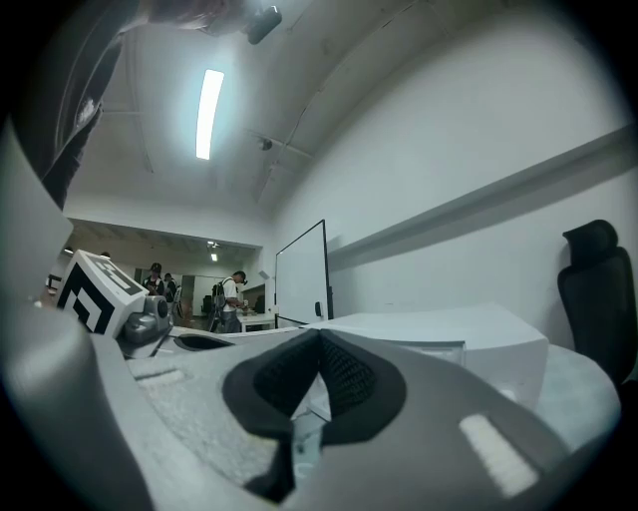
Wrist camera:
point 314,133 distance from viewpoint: 1.7 metres
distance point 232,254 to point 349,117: 5.6 metres
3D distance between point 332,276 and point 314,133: 1.9 metres
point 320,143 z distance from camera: 1.9 metres
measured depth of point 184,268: 4.2 metres
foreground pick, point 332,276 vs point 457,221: Point 457,221
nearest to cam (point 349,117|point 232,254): Point 349,117
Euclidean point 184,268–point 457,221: 6.6 metres
